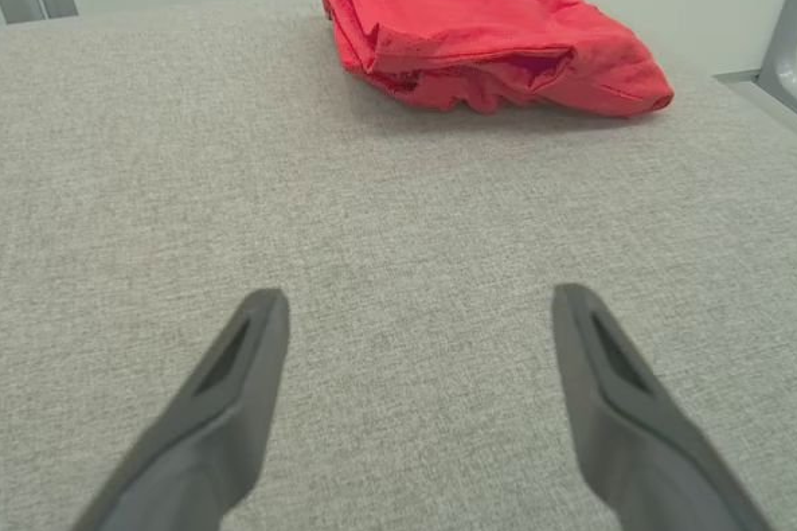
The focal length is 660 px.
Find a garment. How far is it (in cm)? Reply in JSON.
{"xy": [469, 26], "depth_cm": 27.5}
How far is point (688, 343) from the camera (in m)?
0.215
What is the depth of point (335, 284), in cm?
22.6
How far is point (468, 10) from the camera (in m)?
0.298
